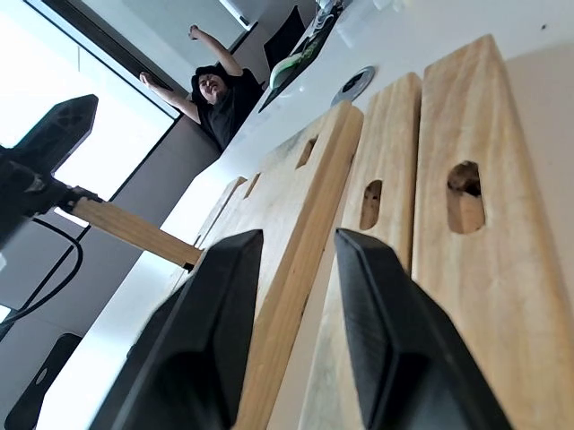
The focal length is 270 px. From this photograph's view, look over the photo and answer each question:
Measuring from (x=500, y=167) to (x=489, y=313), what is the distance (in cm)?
4.8

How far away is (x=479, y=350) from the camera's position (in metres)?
0.064

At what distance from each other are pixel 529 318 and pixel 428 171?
0.064m

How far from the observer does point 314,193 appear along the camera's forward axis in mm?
174

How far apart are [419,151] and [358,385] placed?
9.7 centimetres

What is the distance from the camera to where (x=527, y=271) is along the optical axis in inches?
2.62

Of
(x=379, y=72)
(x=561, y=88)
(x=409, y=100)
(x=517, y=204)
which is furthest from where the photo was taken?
(x=379, y=72)

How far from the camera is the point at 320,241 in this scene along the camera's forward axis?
0.535 ft

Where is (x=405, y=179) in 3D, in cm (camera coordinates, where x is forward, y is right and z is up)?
(11.7, 4.9, 2.1)

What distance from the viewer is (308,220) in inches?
6.54

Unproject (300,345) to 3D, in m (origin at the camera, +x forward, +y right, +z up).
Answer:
(0.132, 0.004, -0.057)

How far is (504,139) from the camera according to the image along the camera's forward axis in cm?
9.1

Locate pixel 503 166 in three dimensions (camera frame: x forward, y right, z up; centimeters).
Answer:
(8.6, 6.7, 2.0)

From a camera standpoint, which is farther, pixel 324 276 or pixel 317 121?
pixel 317 121

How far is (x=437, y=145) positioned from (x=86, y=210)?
0.791 ft

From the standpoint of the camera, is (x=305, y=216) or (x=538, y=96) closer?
(x=538, y=96)

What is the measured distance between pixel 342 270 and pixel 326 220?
8.0 centimetres

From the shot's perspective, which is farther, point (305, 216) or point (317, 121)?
point (317, 121)

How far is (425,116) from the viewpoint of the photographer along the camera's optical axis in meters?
0.129

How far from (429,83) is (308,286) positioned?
125 millimetres

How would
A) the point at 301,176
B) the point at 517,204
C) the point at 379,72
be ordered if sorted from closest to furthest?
the point at 517,204
the point at 301,176
the point at 379,72

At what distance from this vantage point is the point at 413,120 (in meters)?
0.136

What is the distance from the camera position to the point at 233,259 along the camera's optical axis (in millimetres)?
73
